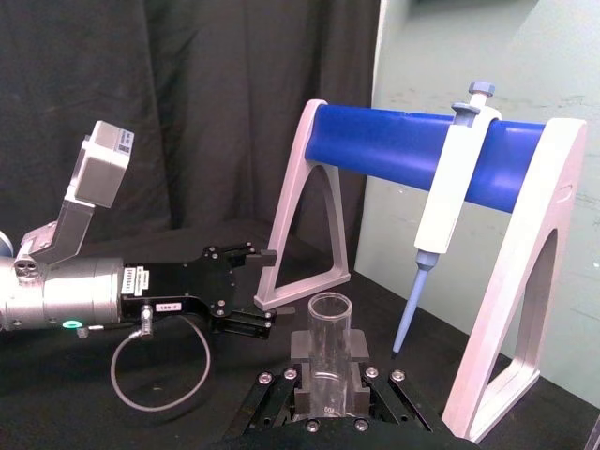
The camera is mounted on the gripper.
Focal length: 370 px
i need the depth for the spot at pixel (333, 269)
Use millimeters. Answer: 618
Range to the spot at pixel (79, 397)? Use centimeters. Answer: 35.9
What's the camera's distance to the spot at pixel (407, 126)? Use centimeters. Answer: 36.2
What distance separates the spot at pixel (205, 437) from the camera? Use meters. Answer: 0.324
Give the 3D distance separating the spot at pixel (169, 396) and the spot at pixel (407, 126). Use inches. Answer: 14.0
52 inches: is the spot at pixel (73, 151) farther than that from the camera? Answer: nope
